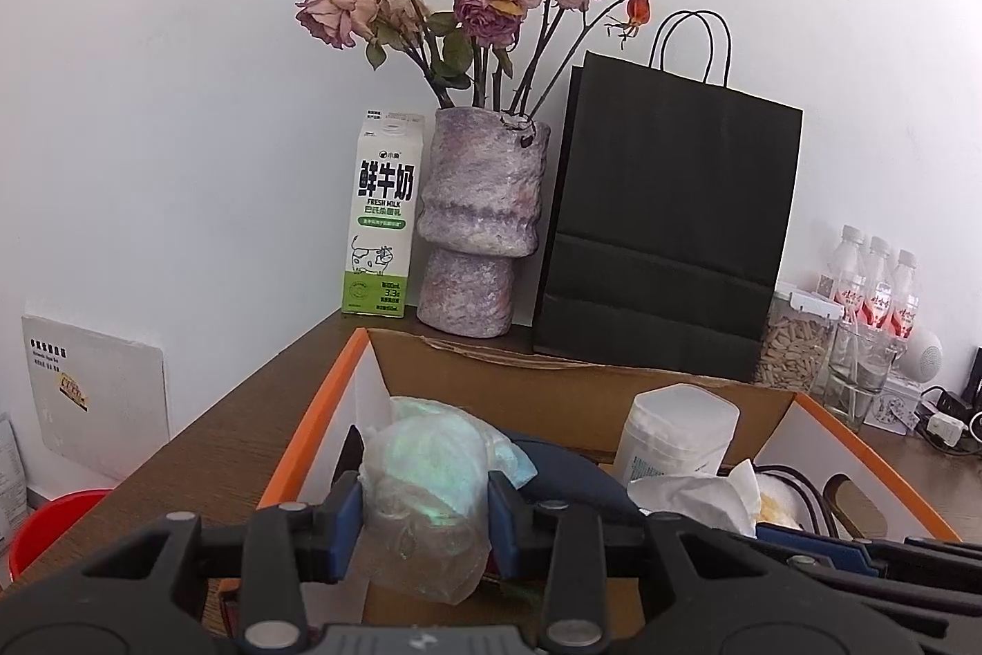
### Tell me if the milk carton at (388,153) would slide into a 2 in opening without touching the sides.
No.

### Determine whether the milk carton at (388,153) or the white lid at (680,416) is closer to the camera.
The white lid.

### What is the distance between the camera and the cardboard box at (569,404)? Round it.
About 33 cm.

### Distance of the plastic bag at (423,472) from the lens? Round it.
About 14 cm.

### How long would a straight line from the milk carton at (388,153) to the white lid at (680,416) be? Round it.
About 43 cm.

